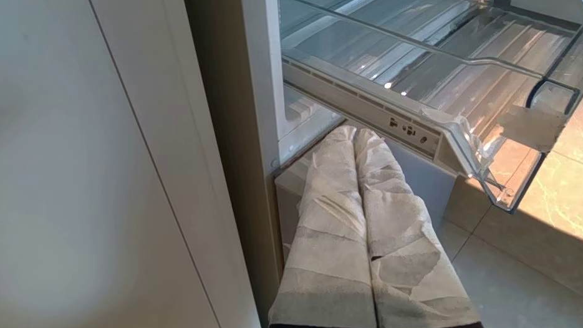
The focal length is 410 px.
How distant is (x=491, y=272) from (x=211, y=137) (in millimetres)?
1189

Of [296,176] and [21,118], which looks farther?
[296,176]

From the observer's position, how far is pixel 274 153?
0.48m

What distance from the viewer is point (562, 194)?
149.2 cm

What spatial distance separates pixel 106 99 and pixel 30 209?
0.311ft

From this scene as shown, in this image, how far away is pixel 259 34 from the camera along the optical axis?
0.37 m

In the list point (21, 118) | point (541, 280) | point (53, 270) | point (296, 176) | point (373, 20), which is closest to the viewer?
point (21, 118)

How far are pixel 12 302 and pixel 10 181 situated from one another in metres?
0.11

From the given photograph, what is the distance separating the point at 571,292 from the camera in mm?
1215

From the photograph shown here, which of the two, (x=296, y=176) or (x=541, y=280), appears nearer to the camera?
(x=296, y=176)

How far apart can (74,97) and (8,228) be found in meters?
0.10

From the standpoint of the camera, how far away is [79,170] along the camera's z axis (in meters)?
0.32

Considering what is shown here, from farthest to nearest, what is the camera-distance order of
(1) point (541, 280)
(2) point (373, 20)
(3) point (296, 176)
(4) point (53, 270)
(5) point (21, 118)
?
(1) point (541, 280)
(2) point (373, 20)
(3) point (296, 176)
(4) point (53, 270)
(5) point (21, 118)

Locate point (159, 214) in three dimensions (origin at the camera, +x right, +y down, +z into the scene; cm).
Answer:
(-12.8, 4.9, 40.8)

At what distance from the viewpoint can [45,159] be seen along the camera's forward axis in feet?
0.96

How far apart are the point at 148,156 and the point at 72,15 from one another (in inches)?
5.22

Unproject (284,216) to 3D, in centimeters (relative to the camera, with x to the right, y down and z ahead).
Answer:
(-0.8, 6.5, 50.8)

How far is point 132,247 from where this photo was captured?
40.1 cm

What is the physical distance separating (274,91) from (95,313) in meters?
0.28

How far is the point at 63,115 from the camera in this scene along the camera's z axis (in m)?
0.29

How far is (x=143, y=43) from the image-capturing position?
1.006 feet

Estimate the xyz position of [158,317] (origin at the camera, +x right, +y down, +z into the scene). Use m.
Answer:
(-0.157, 0.182, 0.491)

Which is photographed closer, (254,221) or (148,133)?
(148,133)
